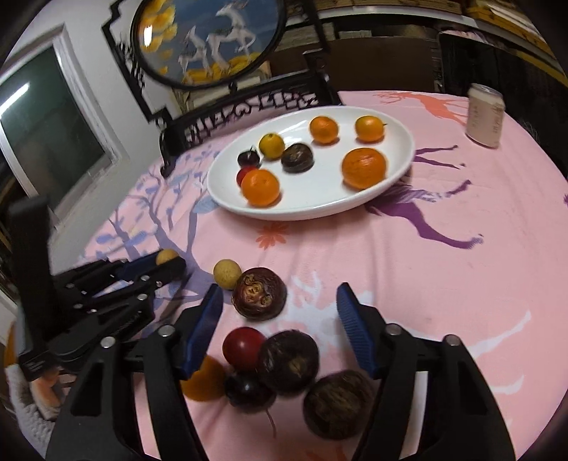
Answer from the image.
Of the spot at [362, 180] and the spot at [435, 94], nearest the camera position is the spot at [362, 180].
The estimated depth of the spot at [246, 135] from the camera is 323 mm.
Measured from the camera, the closer of the spot at [382, 167] and the spot at [367, 286] is the spot at [367, 286].
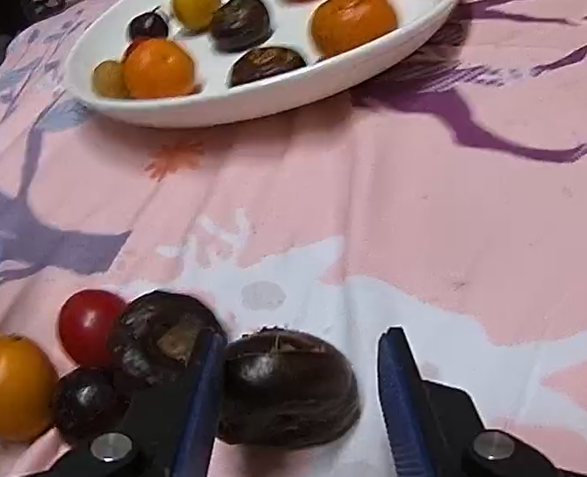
Of the spot at [102, 466] and the spot at [39, 268], nearest the camera position is the spot at [102, 466].
The estimated depth of the spot at [185, 382] from the camera is 100 mm.
Measured from the camera, the closer of the spot at [338, 305] and the spot at [200, 448] is the spot at [200, 448].
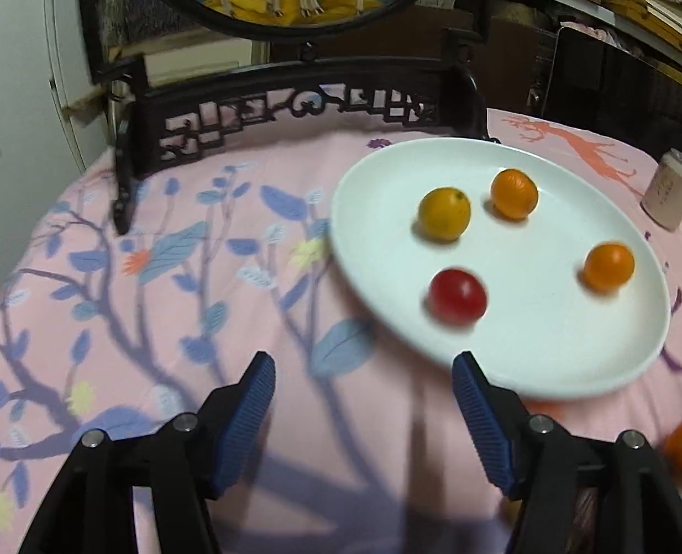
Of the spot at [617, 56] and the spot at [421, 216], nearest the camera position is the spot at [421, 216].
The estimated depth of the spot at [245, 391] from the camera is 94 mm.
Measured from the camera, the closer of the spot at [268, 109] and the spot at [400, 16] is the spot at [268, 109].
